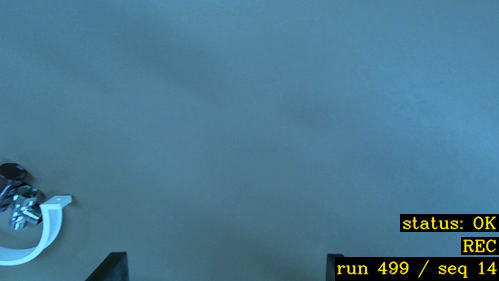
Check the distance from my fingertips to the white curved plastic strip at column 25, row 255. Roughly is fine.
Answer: 16 inches
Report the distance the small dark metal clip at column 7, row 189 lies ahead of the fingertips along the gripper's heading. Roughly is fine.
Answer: 9 inches
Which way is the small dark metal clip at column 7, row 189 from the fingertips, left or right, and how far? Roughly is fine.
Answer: 11 inches to the left
